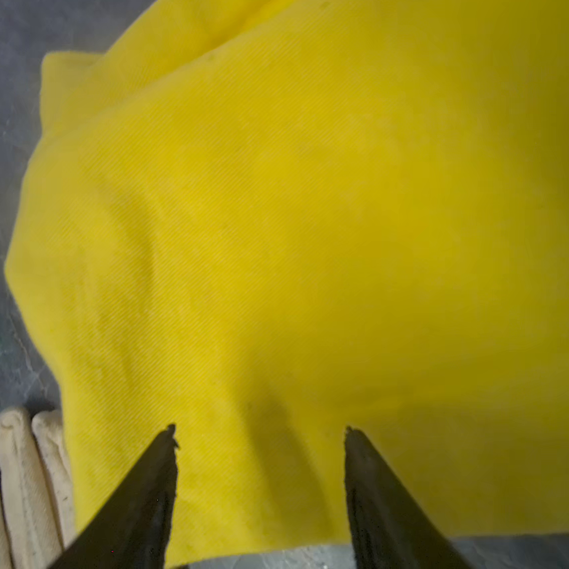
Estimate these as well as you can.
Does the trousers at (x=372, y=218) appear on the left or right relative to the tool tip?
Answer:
right
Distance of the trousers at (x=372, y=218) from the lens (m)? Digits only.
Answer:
0.120
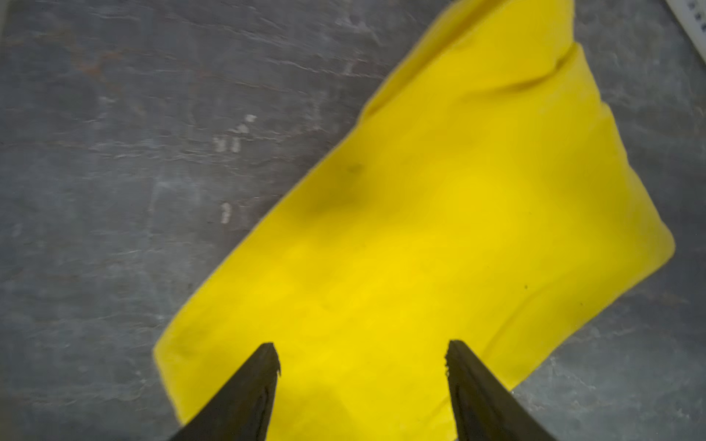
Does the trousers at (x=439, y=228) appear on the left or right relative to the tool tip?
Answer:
right
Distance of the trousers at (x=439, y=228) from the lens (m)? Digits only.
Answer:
0.176
